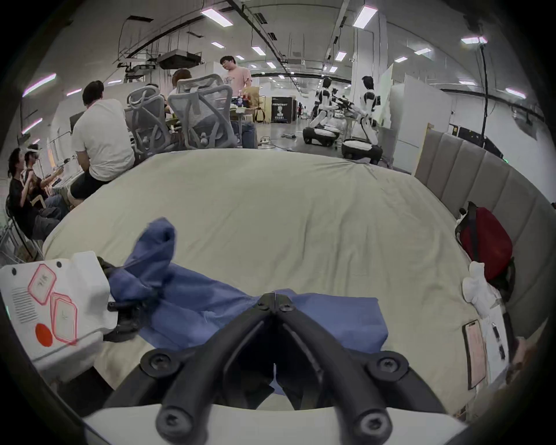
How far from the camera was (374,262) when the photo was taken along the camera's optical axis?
1.003ft

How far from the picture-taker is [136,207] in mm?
442

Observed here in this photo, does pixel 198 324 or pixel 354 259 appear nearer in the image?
pixel 198 324

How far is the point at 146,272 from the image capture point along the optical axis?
0.503 feet

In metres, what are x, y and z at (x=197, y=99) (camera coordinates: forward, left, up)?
(0.791, 0.527, 0.800)

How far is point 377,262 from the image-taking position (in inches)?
12.00

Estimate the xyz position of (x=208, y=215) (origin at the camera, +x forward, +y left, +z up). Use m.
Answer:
(0.415, 0.185, 0.018)

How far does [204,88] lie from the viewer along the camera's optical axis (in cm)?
77.2

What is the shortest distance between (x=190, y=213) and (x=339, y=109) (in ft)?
11.362

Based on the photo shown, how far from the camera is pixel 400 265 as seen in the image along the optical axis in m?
0.294

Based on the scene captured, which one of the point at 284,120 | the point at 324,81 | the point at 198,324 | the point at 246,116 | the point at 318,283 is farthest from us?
the point at 284,120

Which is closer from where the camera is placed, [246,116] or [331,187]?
[331,187]

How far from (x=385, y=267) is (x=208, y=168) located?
0.764 meters

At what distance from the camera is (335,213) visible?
1.438 feet

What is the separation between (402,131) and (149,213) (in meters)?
3.263

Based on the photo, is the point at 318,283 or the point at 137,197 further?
the point at 137,197

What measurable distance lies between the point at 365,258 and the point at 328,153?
292.5cm

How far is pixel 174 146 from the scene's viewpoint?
4.518 feet

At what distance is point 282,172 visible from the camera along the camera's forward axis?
65.1 cm

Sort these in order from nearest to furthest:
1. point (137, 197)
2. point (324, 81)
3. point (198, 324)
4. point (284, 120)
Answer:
1. point (198, 324)
2. point (137, 197)
3. point (324, 81)
4. point (284, 120)

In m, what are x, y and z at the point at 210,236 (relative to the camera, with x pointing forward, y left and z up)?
(0.355, 0.154, -0.031)

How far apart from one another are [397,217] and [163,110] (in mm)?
1901

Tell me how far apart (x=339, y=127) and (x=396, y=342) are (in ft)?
14.792
